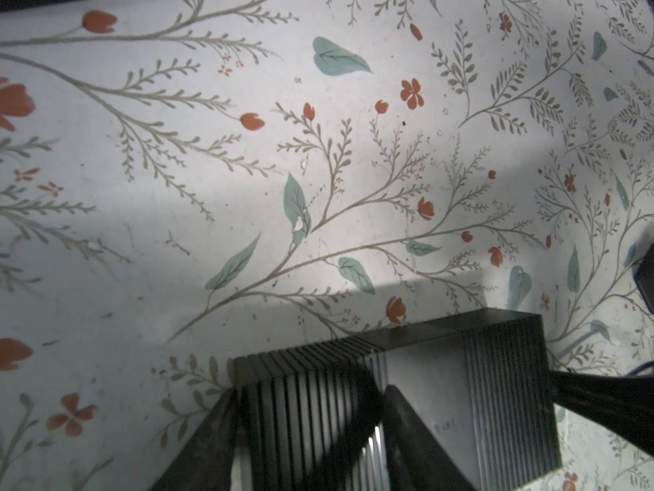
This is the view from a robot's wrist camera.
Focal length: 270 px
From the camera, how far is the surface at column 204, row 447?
6.6 cm
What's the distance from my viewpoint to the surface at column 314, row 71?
13.1 cm
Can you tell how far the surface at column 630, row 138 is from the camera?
25.2 cm
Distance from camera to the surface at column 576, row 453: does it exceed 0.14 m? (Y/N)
Y
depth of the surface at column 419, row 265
14.6 cm
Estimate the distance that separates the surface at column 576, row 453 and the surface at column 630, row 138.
24.2 cm
